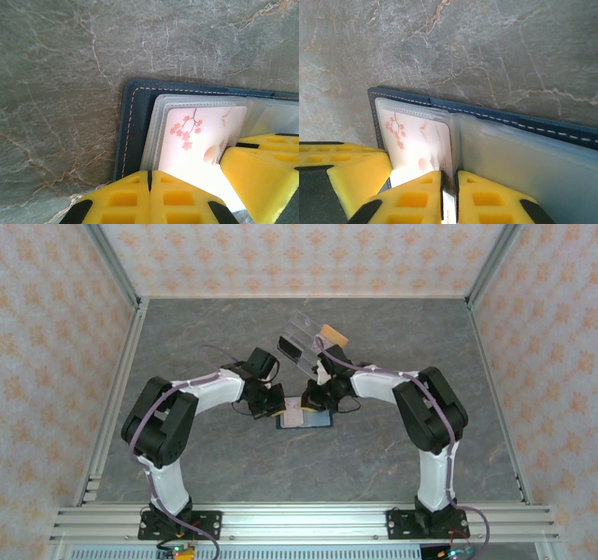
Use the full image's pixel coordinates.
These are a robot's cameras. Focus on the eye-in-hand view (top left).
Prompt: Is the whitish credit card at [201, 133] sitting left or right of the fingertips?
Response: right

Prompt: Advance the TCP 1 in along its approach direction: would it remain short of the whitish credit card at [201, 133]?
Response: No.

